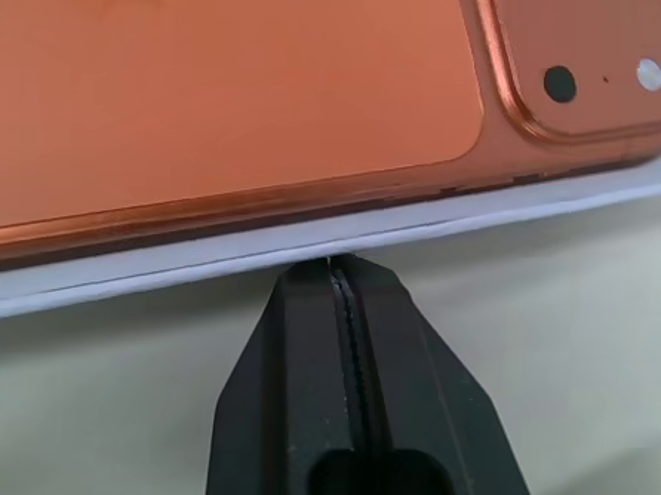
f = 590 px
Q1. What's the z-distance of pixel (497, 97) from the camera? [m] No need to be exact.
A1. 0.10

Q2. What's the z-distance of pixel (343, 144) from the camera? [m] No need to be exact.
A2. 0.09

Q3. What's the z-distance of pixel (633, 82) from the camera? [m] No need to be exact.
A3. 0.11

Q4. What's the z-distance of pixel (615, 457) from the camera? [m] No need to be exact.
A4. 0.13

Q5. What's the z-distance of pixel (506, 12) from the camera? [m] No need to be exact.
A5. 0.10

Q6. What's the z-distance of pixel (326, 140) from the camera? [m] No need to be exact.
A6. 0.09

